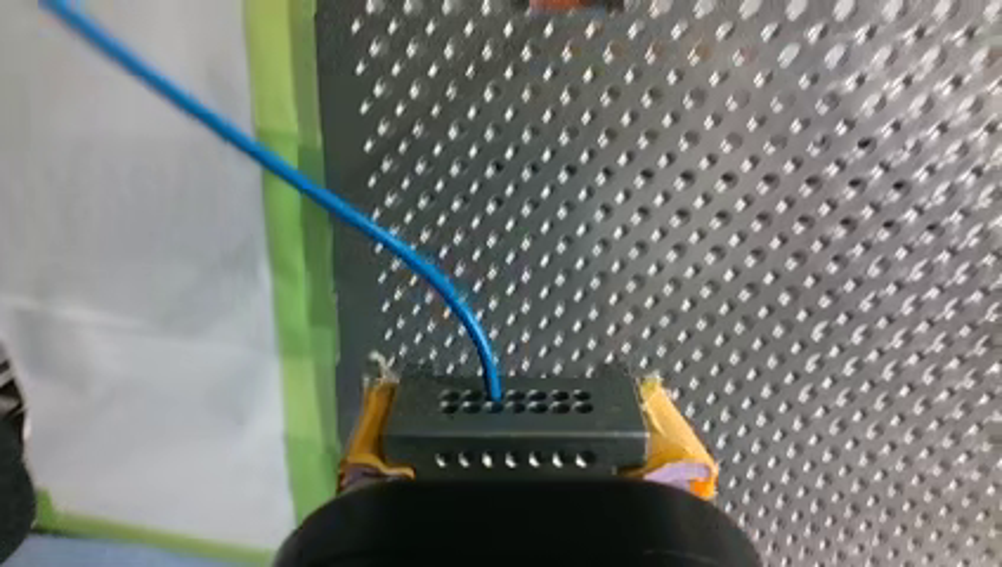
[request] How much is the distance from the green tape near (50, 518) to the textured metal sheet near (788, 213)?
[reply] 65.9 cm
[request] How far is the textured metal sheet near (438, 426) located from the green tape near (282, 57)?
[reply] 32.7 cm
